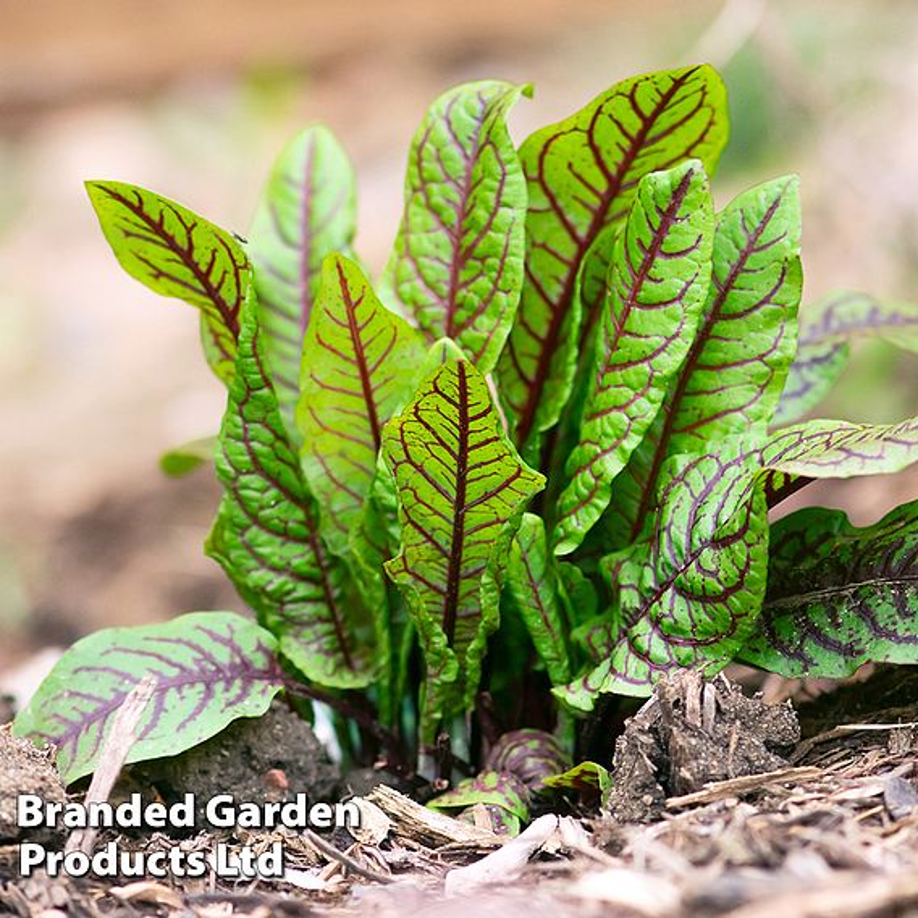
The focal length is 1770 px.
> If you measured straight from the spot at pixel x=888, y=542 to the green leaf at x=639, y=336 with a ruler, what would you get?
7.1 centimeters.
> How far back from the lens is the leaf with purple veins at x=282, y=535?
42.7 centimeters.
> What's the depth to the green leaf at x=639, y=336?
39.2 centimeters.
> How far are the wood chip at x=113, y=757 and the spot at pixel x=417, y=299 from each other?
13.0 centimeters.
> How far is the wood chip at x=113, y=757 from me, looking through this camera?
38.5 centimeters.
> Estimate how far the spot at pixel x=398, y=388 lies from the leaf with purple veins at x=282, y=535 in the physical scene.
4.7 centimeters.
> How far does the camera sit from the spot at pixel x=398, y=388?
41.2 centimeters.
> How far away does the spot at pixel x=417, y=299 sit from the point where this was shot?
42.9 centimeters.
